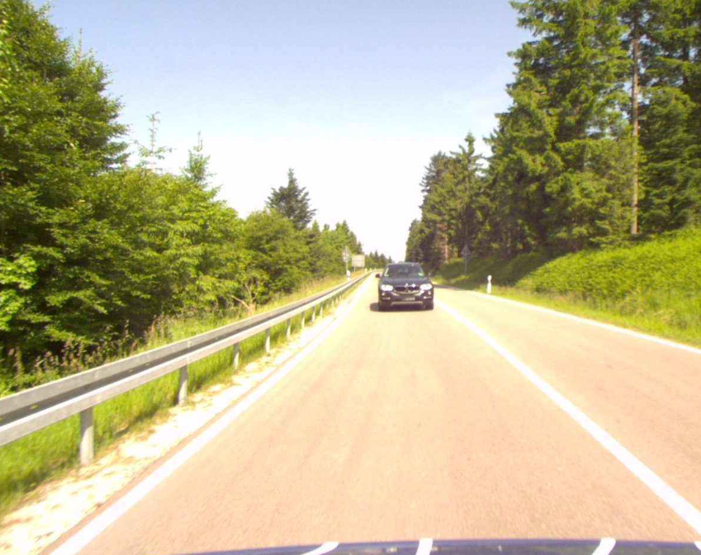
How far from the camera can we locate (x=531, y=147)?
29876 millimetres

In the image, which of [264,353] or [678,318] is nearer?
[264,353]

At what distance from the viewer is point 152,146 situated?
666 inches

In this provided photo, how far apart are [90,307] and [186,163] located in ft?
69.4

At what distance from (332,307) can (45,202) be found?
37.2 ft

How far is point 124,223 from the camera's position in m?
13.0

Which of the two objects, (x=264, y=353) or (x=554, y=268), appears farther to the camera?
(x=554, y=268)

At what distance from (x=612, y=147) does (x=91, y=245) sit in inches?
1063

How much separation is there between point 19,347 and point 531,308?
15974mm

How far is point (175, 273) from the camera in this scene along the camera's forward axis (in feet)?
53.1

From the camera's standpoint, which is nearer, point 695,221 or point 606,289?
point 606,289

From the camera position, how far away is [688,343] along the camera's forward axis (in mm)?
10201

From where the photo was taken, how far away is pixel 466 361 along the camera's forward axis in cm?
914

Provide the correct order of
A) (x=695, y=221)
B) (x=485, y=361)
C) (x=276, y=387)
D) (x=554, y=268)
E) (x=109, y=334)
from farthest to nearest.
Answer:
(x=554, y=268) → (x=695, y=221) → (x=109, y=334) → (x=485, y=361) → (x=276, y=387)

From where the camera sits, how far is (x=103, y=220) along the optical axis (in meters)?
13.0

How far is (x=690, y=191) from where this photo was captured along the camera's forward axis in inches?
893

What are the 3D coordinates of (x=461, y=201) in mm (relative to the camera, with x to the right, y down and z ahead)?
(15044, -9935, 69413)

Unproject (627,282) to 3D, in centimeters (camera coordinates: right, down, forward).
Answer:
(1057, 21, 1901)

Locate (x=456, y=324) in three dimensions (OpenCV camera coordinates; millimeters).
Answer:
(3089, 1300, 14775)

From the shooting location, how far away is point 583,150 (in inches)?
1131

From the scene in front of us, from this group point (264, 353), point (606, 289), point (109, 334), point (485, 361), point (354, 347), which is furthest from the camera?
point (606, 289)

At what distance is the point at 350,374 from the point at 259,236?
28.7m

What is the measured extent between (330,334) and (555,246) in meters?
23.7
